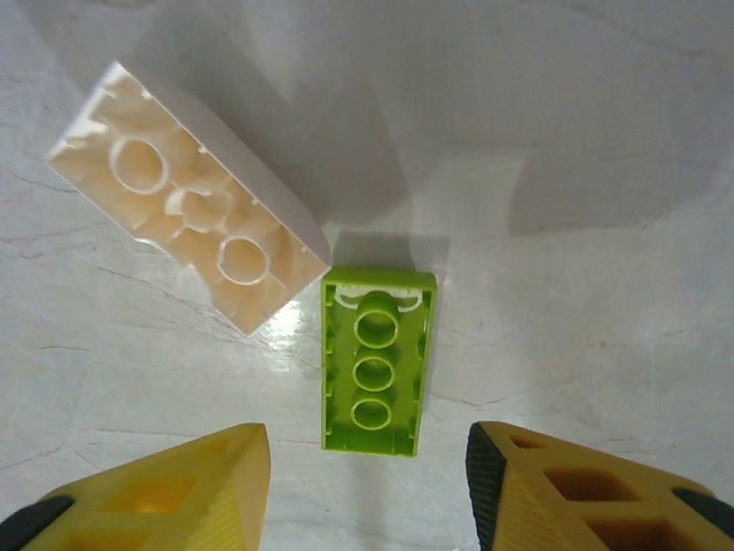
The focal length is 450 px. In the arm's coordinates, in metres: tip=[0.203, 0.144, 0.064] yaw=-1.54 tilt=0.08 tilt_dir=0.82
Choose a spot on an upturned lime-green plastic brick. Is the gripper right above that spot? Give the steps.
Upturned lime-green plastic brick: pixel (374, 362)
Where the gripper would land: (375, 340)
Gap right in the picture ≈ 0.000 m
Gap up in the picture ≈ -0.010 m
Picture right, in the arm's axes = (cos(yaw), sin(yaw)) = (cos(-1.54), sin(-1.54)) = (0.031, -1.000)
Picture up, in the arm's axes = (-sin(yaw), cos(yaw)) = (1.000, 0.031)
Move = gap right × picture right + gap up × picture up = 0.000 × (0.031, -1.000) + (-0.010) × (1.000, 0.031) = (-0.010, 0.000) m
New position = tip + move = (0.203, 0.144) + (-0.010, 0.000) = (0.193, 0.144) m
Distance to move = √((-0.010)² + 0.000²) = 0.010 m
Lined up (within 0.02 m)? 0.010 < 0.02, so yes
